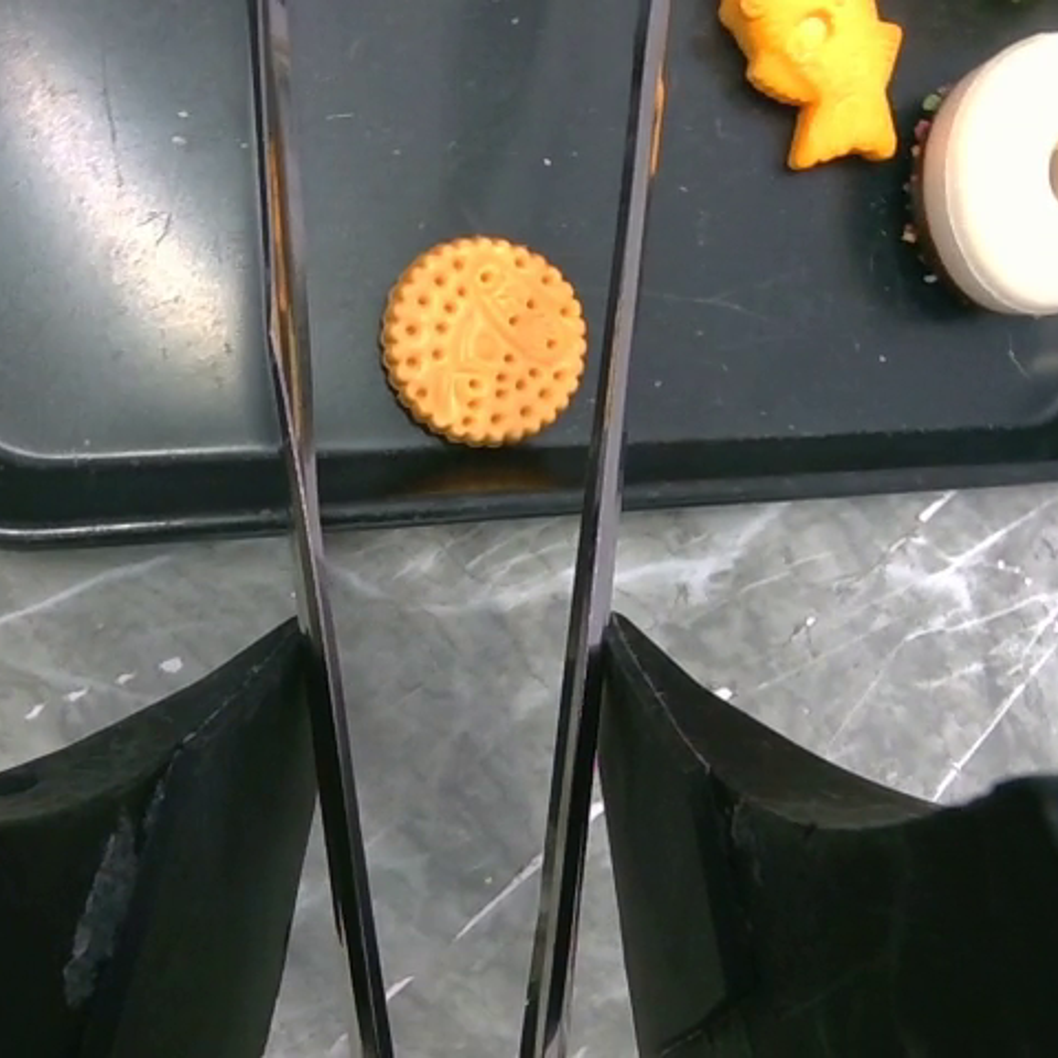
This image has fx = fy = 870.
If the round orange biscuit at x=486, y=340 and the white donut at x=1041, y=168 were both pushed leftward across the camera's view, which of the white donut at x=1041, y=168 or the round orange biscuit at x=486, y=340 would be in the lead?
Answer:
The round orange biscuit.
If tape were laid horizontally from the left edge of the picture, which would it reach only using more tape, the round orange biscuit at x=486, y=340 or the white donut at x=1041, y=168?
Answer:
The white donut.
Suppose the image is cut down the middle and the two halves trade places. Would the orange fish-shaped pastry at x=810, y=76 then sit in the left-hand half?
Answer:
Yes.
